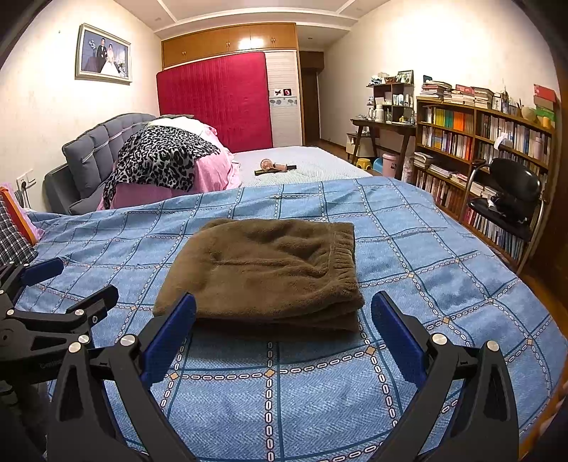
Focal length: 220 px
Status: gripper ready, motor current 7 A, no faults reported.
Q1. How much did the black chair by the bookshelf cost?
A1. Can't tell from the photo.

Q2. Of the point at (371, 199) and the fluffy brown fleece pants at (265, 272), which is a longer way from the camera?
A2. the point at (371, 199)

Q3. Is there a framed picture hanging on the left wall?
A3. Yes, a framed picture hangs on the left wall.

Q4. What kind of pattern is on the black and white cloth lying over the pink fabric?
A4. A spotted, animal-print pattern.

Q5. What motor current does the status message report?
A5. The status message reports a motor current of 7 A.

